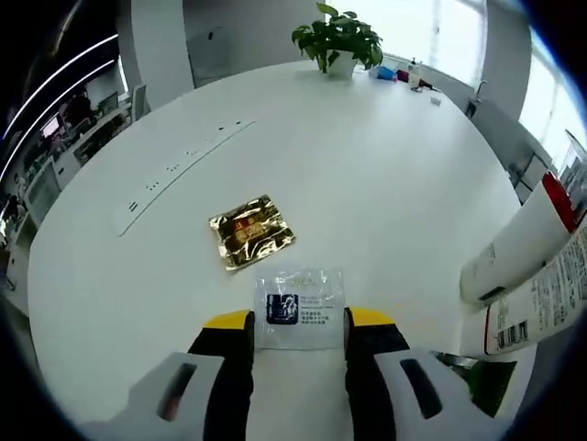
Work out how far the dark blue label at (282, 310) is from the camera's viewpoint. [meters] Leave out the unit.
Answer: 0.128
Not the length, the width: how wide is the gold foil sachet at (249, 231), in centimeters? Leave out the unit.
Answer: 6.3
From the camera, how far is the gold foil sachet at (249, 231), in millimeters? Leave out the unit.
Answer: 168
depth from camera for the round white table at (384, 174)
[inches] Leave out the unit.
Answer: 8.6
